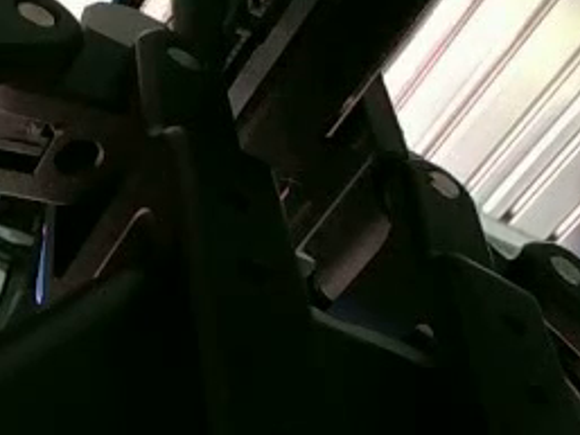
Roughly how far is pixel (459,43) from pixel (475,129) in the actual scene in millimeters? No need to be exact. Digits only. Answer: 66
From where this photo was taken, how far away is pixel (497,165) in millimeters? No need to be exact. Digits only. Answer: 621
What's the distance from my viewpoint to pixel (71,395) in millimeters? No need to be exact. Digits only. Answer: 74
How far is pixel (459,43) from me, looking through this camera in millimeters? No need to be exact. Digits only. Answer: 561
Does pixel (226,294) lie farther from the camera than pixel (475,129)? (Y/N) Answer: N
